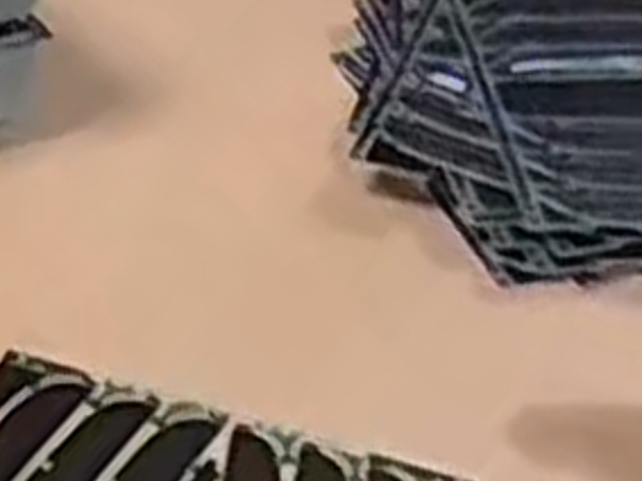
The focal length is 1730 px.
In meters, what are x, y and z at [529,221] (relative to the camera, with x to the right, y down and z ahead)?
(0.056, -0.006, 0.480)

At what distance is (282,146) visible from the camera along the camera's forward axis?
527 mm

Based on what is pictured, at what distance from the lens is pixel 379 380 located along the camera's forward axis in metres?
0.445

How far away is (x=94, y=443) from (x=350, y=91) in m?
0.176

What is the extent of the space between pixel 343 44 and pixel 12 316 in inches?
6.68

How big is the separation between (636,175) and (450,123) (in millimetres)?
54

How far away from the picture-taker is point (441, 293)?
473 millimetres

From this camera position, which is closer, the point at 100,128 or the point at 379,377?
the point at 379,377

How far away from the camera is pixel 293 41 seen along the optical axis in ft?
1.880

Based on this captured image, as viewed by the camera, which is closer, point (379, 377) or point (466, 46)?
point (379, 377)

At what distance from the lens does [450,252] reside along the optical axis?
0.484m

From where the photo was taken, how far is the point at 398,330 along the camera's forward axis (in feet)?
1.521

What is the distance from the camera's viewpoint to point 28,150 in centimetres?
51.5

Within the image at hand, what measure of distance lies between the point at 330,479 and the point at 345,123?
0.152 m

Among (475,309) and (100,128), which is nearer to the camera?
(475,309)

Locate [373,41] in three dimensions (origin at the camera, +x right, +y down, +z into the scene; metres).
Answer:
(0.016, -0.063, 0.552)

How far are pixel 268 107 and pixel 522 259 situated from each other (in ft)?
0.350

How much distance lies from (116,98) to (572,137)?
139 millimetres

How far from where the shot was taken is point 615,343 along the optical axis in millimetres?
455

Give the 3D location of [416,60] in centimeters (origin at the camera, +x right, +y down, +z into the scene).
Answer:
(2.9, -5.6, 53.8)

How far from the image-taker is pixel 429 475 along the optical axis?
413 millimetres
